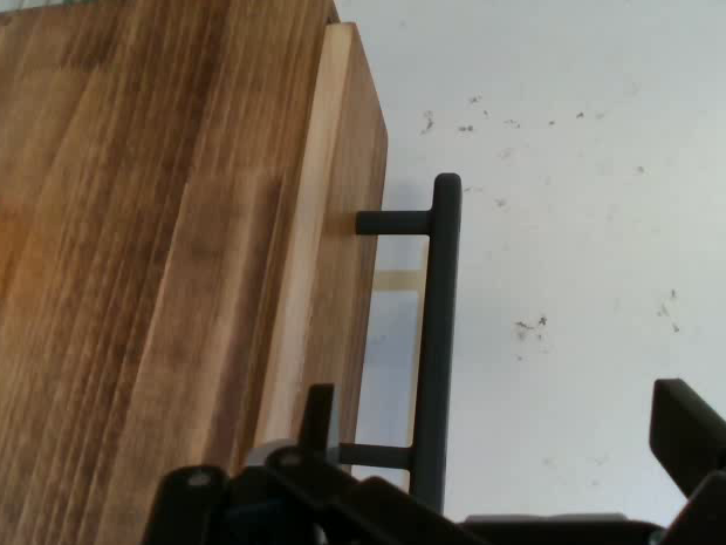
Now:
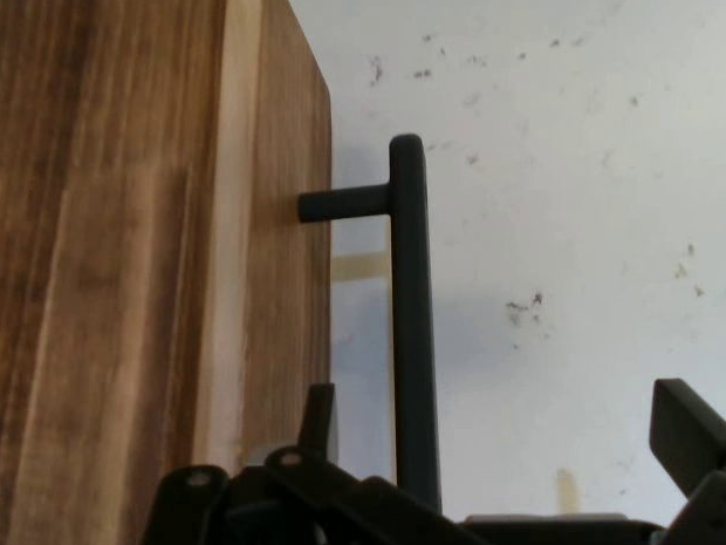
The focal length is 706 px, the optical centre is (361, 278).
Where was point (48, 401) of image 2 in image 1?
[162, 336]
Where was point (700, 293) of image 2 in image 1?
[677, 330]
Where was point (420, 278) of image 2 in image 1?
[448, 286]
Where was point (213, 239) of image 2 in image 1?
[295, 232]
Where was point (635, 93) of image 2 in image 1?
[642, 163]
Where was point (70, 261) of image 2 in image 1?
[187, 237]
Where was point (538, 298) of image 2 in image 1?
[542, 320]
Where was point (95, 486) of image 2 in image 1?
[193, 399]
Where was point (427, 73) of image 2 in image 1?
[471, 128]
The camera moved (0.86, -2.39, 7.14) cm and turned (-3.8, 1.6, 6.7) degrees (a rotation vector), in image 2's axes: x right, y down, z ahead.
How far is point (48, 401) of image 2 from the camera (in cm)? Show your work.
In image 1: (162, 336)
Lens distortion: small
Corrected for the turn = (162, 336) rotated by (3.8, -1.6, -6.7) degrees = (147, 313)
Disparity in x = 147 - 48 = 99 px
Pixels from centre = 147 - 361 = -214 px
Depth = (focal length * move right - pixels from centre * move ahead) / disparity = (706 * 0.86 - (-214) * 7.14) / 99 = (607.16 - (-1527.96)) / 99 = 2135.12 / 99 = 21.6 cm
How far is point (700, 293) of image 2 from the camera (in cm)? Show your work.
In image 1: (677, 330)
Lens distortion: small
Corrected for the turn = (677, 330) rotated by (3.8, -1.6, -6.7) degrees = (654, 247)
Disparity in x = 654 - 700 = -46 px
Pixels from centre = 654 - 361 = 293 px
Depth = (focal length * move right - pixels from centre * move ahead) / disparity = (706 * 0.86 - 293 * 7.14) / (-46) = (607.16 - 2092.02) / (-46) = -1484.86 / (-46) = 32.3 cm
